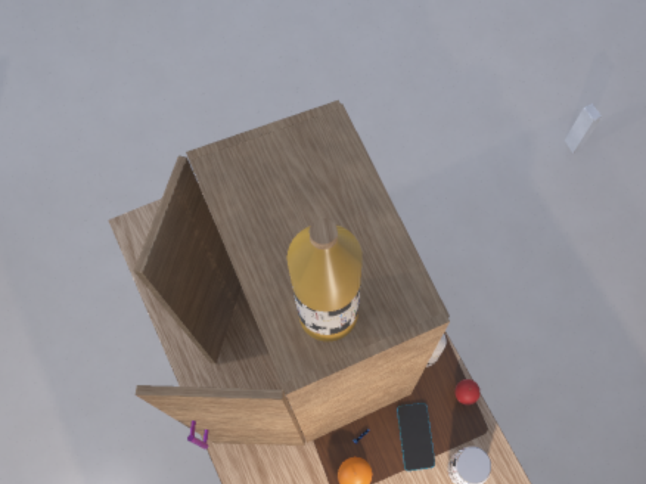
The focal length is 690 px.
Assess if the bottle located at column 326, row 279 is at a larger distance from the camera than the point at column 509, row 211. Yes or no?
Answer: no
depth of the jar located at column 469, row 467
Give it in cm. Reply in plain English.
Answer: 144 cm.
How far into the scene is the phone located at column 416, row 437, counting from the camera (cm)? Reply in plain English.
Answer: About 157 cm.
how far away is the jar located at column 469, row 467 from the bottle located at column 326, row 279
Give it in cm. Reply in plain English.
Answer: Estimated: 85 cm.
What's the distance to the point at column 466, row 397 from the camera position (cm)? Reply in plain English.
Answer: Estimated at 156 cm.
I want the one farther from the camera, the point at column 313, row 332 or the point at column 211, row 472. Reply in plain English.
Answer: The farther one is the point at column 211, row 472.
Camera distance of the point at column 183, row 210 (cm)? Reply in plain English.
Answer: Estimated at 118 cm.
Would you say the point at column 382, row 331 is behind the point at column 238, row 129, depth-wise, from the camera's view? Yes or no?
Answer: no
